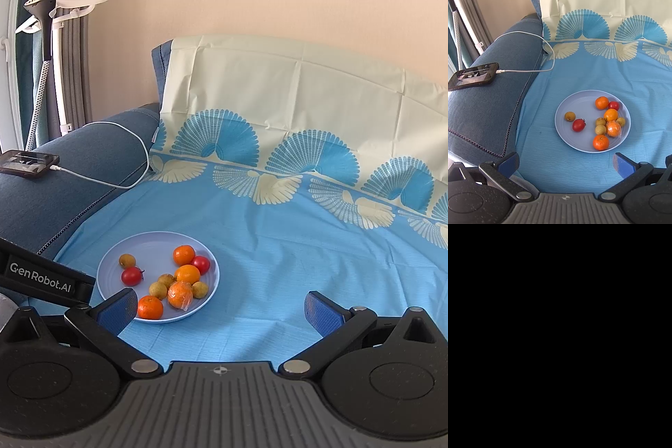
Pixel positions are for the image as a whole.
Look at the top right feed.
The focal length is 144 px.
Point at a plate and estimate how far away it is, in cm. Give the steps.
Location: (571, 103)
Edge pixels: (554, 121), (631, 121)
Size in the image = 631 − 554 = 77 px
Real size ≈ 19.4 cm
Distance from the camera = focal length × real size / size in the image = 144 × 19.4 / 77 = 36.3 cm
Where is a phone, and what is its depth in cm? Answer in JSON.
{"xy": [472, 76], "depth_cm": 29.5}
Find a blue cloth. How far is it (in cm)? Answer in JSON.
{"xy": [657, 106], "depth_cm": 38.0}
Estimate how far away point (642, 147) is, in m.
0.312
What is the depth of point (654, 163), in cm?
28.3
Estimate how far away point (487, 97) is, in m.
0.291
